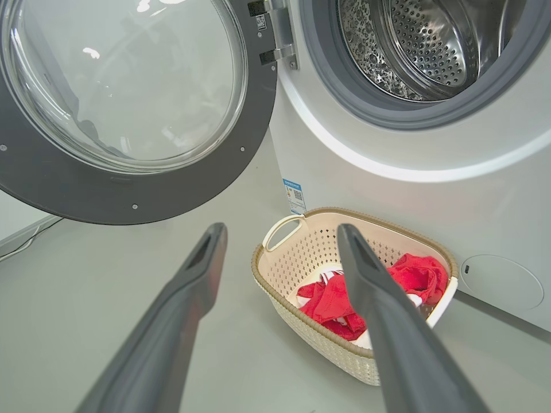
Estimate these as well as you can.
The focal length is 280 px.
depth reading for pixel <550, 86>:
265 millimetres
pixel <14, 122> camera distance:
298 millimetres
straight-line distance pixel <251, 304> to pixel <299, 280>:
108 millimetres
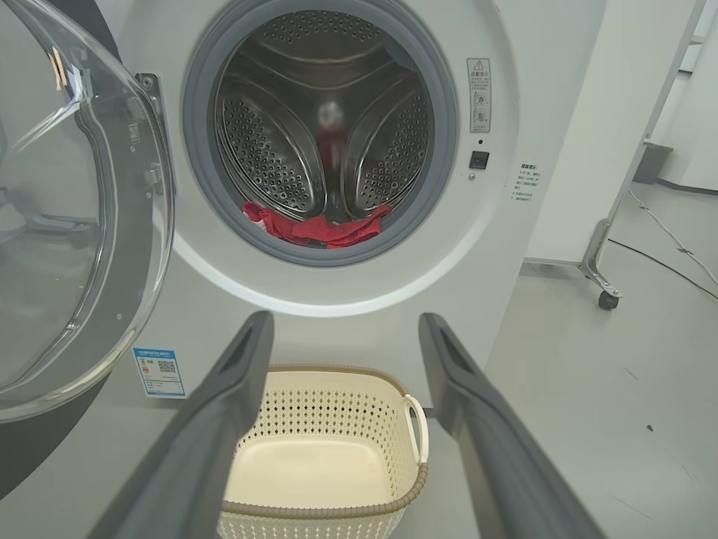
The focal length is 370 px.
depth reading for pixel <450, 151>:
429 millimetres
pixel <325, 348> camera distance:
554 millimetres
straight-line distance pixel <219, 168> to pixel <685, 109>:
3210 millimetres
